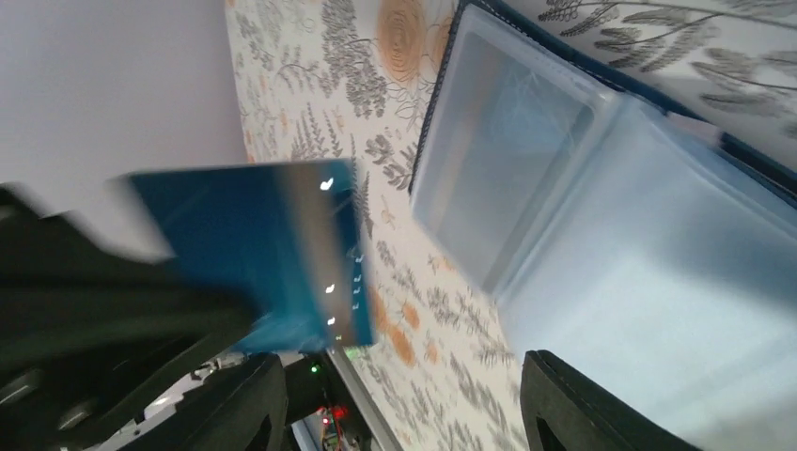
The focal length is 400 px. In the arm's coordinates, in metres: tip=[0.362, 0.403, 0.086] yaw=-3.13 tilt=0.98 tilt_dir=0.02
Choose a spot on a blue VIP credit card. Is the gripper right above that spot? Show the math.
Blue VIP credit card: pixel (258, 225)
Going straight down, the gripper lands at: (574, 290)
Gap right in the image ≈ -0.037 m
Gap up in the image ≈ 0.030 m
Image right, in the arm's axes = (cos(yaw), sin(yaw)) = (cos(-3.13), sin(-3.13)) = (-1.000, -0.012)
Image up, in the arm's axes = (-sin(yaw), cos(yaw)) = (0.012, -1.000)
Move = gap right × image right + gap up × image up = -0.037 × (-1.000, -0.012) + 0.030 × (0.012, -1.000) = (0.037, -0.030) m
Goal = tip + move = (0.362, 0.403) + (0.037, -0.030) = (0.399, 0.373) m
Length of the move = √(0.037² + (-0.030)²) = 0.048 m
Lined up (within 0.02 m)? 0.048 ≥ 0.02, so no
